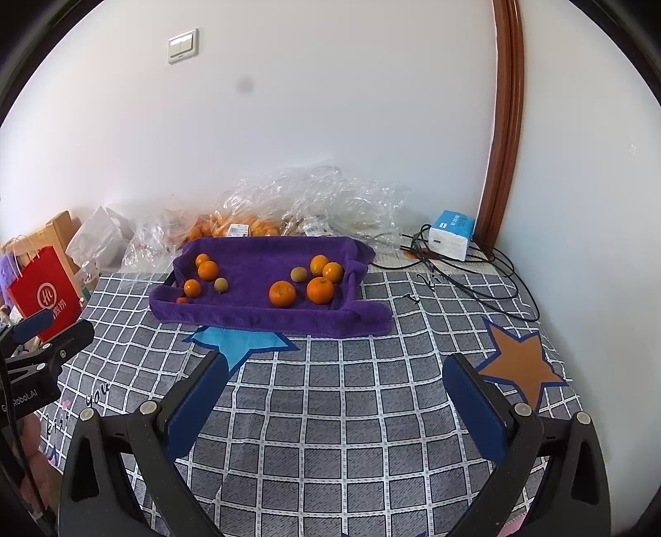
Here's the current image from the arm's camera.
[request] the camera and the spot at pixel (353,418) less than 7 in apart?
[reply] No.
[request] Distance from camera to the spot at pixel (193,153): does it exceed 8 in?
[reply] Yes.
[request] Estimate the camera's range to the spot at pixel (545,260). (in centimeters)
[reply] Roughly 40 cm.
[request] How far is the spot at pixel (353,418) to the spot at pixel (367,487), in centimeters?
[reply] Roughly 8 cm.
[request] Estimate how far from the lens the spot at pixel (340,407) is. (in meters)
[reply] Roughly 0.26 m.
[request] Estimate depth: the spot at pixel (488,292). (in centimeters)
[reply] Roughly 42 cm.
